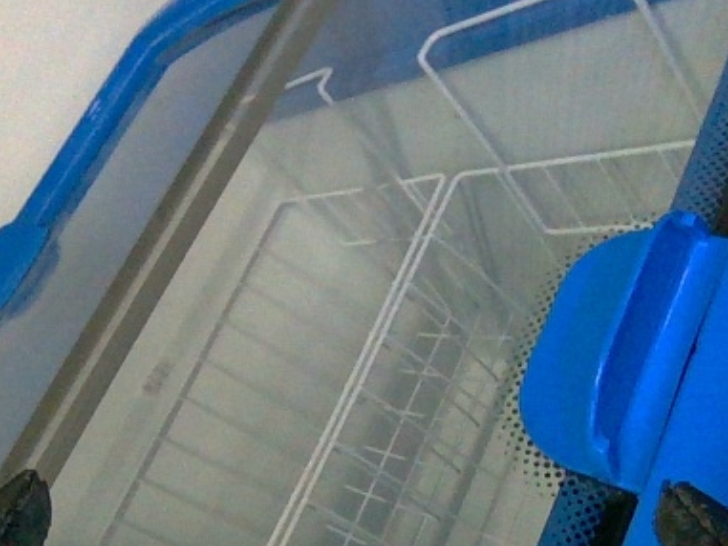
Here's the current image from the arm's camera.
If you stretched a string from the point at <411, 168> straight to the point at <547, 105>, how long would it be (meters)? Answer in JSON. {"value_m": 0.144}
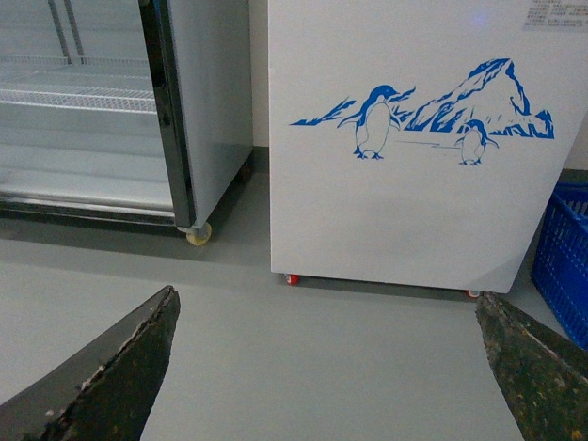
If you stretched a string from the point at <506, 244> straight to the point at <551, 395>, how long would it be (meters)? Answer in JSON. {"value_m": 0.741}
